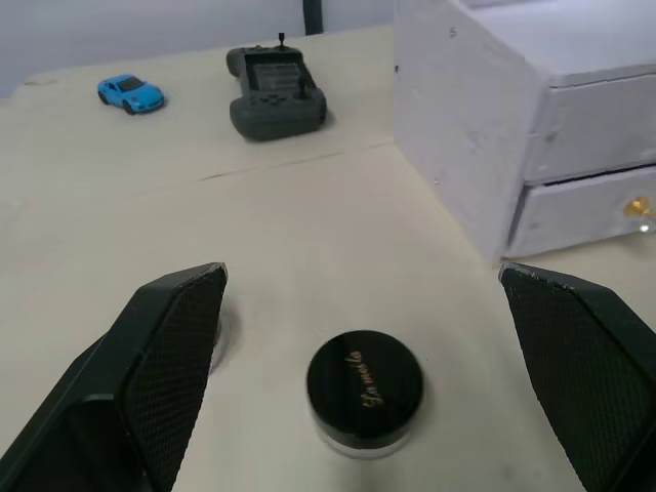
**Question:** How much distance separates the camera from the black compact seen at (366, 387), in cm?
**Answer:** About 17.4 cm.

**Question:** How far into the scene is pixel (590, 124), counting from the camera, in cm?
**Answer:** About 19.2 cm.

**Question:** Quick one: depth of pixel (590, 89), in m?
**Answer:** About 0.180 m.

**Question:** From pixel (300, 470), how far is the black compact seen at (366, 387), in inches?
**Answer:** About 1.7 in.

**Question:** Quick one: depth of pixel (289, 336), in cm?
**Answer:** About 22.4 cm.

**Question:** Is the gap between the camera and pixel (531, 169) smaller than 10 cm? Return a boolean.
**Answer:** False

